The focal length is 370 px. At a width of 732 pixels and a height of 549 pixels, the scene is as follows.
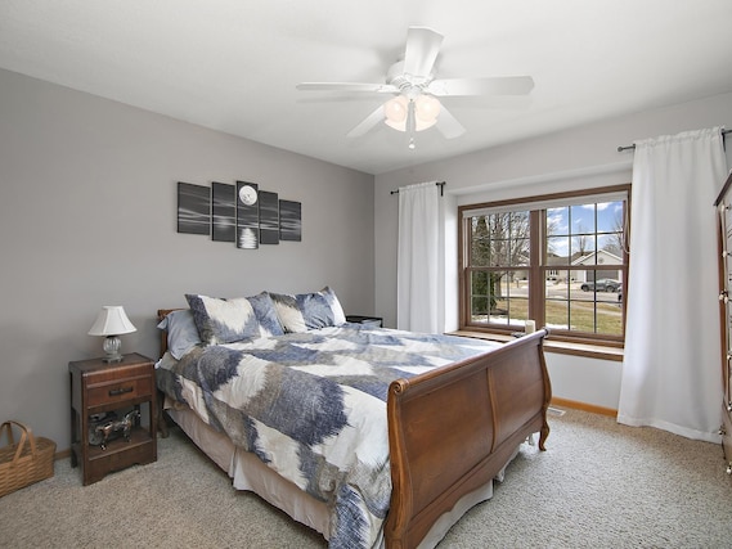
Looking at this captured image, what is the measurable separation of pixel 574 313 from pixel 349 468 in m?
3.13

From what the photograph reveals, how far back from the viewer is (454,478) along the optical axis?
1695 mm

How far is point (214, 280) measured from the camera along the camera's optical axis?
3431mm

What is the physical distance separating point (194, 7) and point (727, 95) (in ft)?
11.5

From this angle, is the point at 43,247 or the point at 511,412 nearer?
the point at 511,412

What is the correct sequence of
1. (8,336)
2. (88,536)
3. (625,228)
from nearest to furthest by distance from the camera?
(88,536) < (8,336) < (625,228)

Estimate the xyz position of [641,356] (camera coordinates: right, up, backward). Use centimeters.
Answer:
(219, -66, -291)

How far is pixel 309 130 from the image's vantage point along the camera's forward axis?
3422 millimetres

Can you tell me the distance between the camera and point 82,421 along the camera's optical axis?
7.55 feet

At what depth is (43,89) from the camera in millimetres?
2579

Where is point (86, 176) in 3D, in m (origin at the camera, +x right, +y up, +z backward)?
(-1.99, 0.70, -2.75)

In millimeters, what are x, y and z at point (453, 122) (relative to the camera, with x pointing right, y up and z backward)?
(557, 961, -2358)

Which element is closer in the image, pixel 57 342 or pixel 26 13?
pixel 26 13

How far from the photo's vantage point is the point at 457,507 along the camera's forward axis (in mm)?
1853

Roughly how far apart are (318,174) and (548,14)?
112 inches

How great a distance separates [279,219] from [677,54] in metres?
3.32

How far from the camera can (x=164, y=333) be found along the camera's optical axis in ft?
9.86

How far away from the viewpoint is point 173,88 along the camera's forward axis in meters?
2.65

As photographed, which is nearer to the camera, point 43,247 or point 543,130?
point 43,247

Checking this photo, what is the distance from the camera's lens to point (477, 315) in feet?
14.6

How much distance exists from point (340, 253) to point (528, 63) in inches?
110

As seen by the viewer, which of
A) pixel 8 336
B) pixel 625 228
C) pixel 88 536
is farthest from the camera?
pixel 625 228

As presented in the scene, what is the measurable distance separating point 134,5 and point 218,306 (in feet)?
6.10
